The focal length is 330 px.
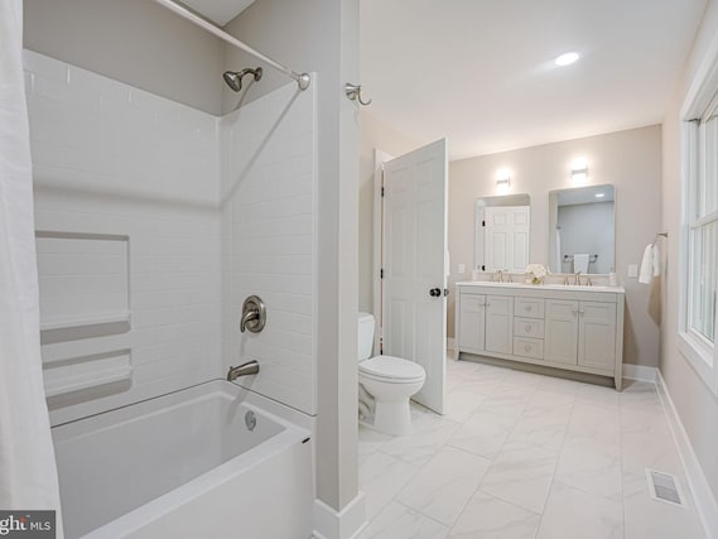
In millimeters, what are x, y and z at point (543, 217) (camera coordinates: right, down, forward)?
(2050, -574, 3537)

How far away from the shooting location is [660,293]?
2.82 meters

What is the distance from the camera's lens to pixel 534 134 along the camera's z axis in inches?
128

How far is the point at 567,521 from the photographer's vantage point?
1.38 meters

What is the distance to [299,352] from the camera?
1.45m

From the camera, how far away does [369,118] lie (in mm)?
2885

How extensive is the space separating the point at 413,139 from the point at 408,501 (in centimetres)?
319

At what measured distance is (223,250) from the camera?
184cm

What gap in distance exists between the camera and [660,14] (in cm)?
165

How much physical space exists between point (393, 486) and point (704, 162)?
2600 millimetres

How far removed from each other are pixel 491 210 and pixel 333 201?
10.1 ft

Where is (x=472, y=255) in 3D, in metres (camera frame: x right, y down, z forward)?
(1.42, -0.17, 4.01)

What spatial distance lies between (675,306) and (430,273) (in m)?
1.67

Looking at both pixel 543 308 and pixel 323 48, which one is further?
pixel 543 308

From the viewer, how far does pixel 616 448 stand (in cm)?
191

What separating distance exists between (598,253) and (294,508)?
11.5 ft

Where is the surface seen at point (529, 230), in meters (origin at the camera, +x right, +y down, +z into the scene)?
(1.94, -0.44, 3.62)

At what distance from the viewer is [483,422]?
2.27m

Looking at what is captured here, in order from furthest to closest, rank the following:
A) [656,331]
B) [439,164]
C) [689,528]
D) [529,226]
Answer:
[529,226], [656,331], [439,164], [689,528]

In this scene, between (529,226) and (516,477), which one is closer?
(516,477)

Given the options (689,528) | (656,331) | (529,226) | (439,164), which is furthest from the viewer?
(529,226)

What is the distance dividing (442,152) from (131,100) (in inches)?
71.4
